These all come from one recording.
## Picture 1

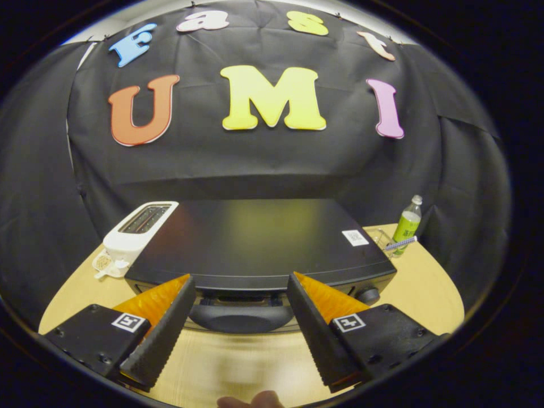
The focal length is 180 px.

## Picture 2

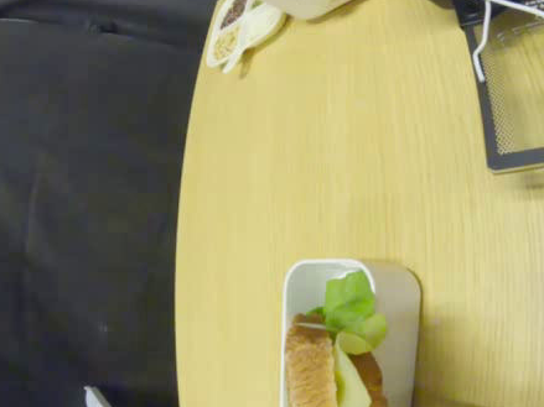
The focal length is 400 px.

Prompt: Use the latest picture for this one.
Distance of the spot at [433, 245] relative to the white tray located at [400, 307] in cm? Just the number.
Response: 4.7

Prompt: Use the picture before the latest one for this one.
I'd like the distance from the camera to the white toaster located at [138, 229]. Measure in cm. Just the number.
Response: 27.2

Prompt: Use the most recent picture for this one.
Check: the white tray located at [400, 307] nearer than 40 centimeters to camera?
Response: Yes.

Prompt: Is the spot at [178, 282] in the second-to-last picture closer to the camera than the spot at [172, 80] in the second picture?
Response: Yes.

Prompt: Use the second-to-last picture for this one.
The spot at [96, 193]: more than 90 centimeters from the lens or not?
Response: No.

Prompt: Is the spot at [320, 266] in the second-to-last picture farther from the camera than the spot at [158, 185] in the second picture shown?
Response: No.

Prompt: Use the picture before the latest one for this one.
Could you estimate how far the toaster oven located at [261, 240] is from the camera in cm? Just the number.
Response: 22.6

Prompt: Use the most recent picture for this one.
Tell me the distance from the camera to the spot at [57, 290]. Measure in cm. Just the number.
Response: 68.9

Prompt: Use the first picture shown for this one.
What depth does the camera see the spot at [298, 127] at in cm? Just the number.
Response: 55.7

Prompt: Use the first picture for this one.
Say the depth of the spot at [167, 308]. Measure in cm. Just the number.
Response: 7.7

